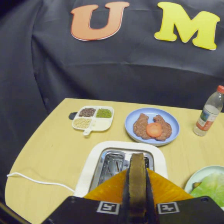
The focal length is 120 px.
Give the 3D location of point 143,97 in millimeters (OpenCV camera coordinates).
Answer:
(179, -95, 693)

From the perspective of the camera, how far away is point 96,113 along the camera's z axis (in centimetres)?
50.2

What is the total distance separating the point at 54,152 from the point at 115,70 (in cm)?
52.3

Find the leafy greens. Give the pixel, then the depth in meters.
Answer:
(215,188), 0.171 meters

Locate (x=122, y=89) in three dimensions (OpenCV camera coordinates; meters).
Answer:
(0.055, -0.143, 0.683)

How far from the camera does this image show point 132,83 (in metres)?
0.65

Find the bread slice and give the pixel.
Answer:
(137, 179)

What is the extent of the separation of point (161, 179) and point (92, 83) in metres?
0.66

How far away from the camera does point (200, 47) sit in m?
0.45

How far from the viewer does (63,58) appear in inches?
24.04

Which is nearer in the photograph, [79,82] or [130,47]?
[130,47]

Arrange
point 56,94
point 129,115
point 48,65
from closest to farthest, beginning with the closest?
point 129,115
point 48,65
point 56,94

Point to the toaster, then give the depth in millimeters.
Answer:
[89,170], 157 millimeters

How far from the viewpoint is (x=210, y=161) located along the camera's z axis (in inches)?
10.99

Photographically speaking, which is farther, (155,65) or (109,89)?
(109,89)

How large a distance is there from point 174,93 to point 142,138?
0.42m

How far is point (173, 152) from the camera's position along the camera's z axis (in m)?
0.34

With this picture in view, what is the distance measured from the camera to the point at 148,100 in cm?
69.6

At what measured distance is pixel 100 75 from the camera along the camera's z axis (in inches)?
25.64

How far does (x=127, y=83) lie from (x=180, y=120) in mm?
357
